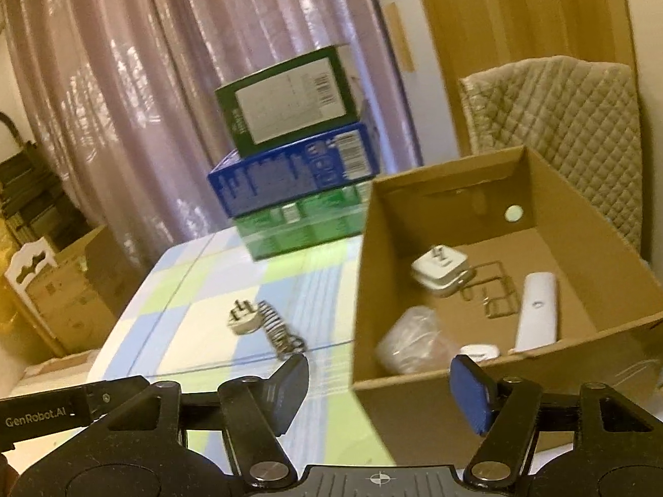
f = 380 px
Query: Of the two ends of the x-interval covering the white charger and the spring, which, left or right, is set by the spring?
a: left
b: right
Result: a
Query: After swapping the white remote with the adapter, is the white remote on the left or right side of the adapter, as seen by the camera?
a: right
b: left
Result: b
Query: Should I tell a person facing the camera to turn to their left from the adapter to find the white remote?
a: no
b: yes
Result: b
